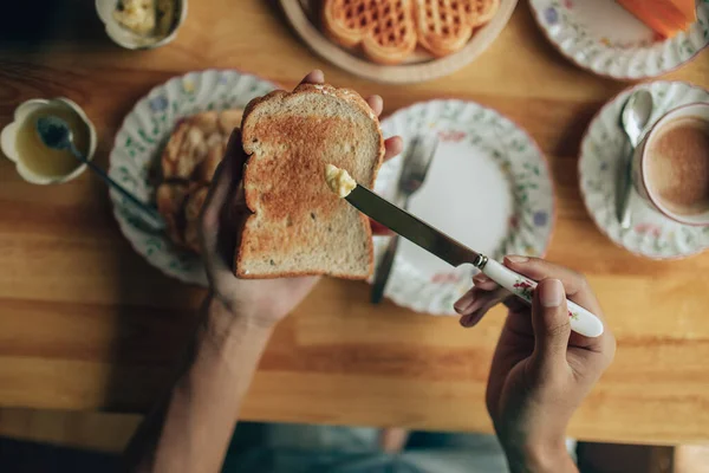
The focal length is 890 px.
how far apart the patterned ceramic plate at <149, 150> and the slice of toasted bread at <303, 188>
I need it in inches. Format: JSON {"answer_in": 6.0}
what depth is the patterned ceramic plate at <149, 150> at
I need it in inches. Format: JSON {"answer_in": 28.3}
camera to the slice of toasted bread at <303, 188> distance pls
I need it in inches. Format: JSON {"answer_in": 25.4}
How far are the butter knife at <461, 253> and the point at <252, 302> from each other? I need it in inches. Format: JSON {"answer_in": 7.1}
please estimate depth for the butter knife
I need it in inches. Format: JSON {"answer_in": 24.2}
Camera-to-point at <196, 146> range? I need it in inches. Format: JSON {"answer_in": 27.9}
